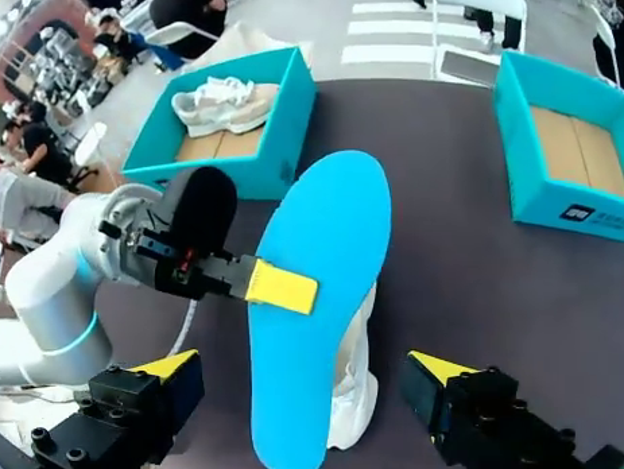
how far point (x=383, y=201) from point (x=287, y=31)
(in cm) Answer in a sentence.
Between point (x=383, y=201) and point (x=287, y=31), the distance is 272.5cm.

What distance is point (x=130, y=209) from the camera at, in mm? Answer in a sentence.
Relative to the camera, point (x=130, y=209) sits at a depth of 237mm.

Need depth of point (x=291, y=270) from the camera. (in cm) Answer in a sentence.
The estimated depth of point (x=291, y=270) from the camera is 18.4cm.

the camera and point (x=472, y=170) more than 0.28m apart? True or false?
True

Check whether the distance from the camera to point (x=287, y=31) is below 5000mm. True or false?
True

